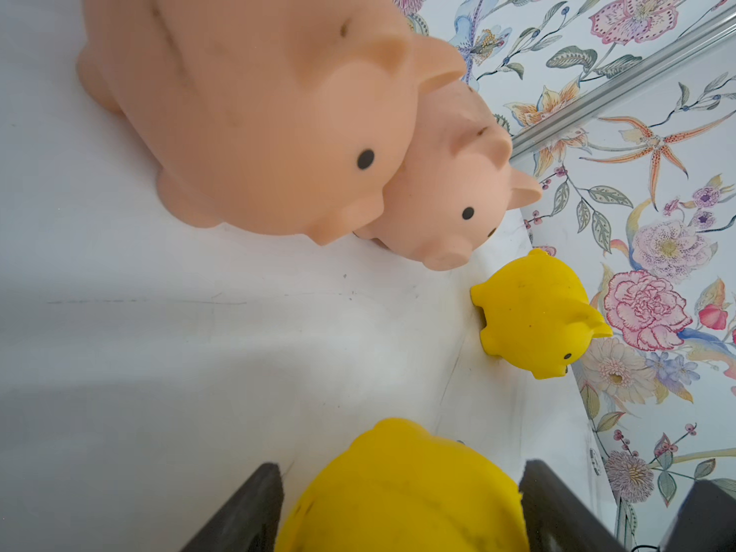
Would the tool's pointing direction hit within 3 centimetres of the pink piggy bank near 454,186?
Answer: no
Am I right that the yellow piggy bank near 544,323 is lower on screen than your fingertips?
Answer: no
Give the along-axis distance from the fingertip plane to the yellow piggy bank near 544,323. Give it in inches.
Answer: 7.7 inches
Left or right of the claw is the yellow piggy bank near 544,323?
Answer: right
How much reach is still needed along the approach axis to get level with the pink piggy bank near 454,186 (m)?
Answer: 0.125 metres
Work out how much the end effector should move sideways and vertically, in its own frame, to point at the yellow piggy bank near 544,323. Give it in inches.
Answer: 5.1 inches to the right, then 2.8 inches down
